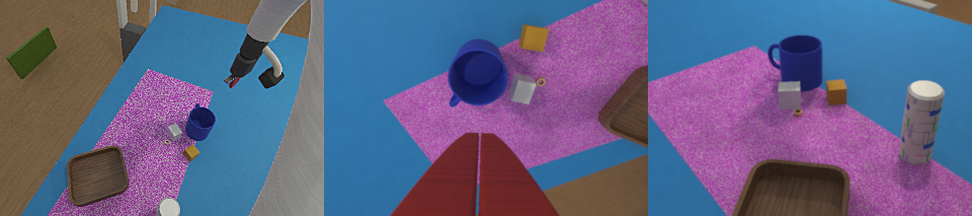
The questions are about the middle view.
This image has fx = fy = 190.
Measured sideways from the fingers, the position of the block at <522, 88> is 71 millimeters to the right.
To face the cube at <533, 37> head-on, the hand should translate 82 millimeters to the right and 12 millimeters up.
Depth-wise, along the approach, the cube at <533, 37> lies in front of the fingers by 246 millimeters.
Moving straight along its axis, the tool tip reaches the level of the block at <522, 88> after 240 millimeters.
